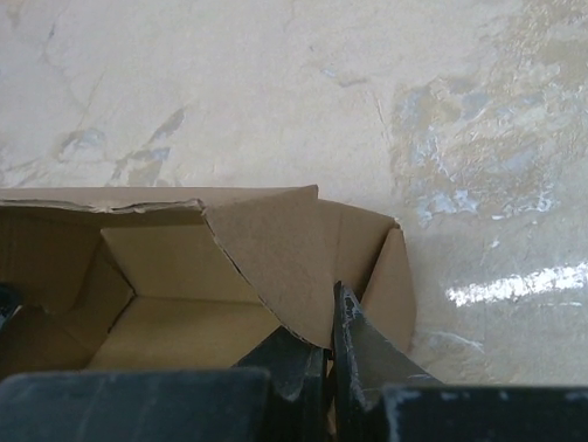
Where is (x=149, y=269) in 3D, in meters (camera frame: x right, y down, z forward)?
(-0.078, 0.026, 0.255)

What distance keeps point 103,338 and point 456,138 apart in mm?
223

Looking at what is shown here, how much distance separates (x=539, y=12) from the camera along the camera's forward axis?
22.5 centimetres

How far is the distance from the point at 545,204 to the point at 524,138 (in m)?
0.03

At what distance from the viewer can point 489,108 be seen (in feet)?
0.73

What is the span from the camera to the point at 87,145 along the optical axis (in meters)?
0.36

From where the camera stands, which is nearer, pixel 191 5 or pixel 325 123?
pixel 325 123

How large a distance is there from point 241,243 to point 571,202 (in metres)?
0.17

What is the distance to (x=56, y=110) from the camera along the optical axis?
0.39m

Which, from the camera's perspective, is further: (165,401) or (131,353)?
(131,353)

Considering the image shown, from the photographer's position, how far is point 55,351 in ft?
0.81

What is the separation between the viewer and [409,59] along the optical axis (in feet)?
0.83

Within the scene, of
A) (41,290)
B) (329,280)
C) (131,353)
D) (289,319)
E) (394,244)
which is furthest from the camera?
(131,353)

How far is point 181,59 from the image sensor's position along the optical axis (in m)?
0.34

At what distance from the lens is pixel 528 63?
0.22 metres

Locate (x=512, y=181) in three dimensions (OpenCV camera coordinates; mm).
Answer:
(102, -18, 208)

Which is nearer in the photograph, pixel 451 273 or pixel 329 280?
pixel 329 280

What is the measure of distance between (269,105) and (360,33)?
69 millimetres

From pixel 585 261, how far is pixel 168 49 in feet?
0.99

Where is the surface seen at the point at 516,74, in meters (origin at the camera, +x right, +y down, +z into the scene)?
(0.110, -0.073, 0.222)

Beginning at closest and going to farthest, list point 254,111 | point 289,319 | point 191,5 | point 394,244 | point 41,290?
1. point 289,319
2. point 394,244
3. point 41,290
4. point 254,111
5. point 191,5

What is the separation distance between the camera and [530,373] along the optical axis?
183mm

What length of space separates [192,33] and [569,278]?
0.29m
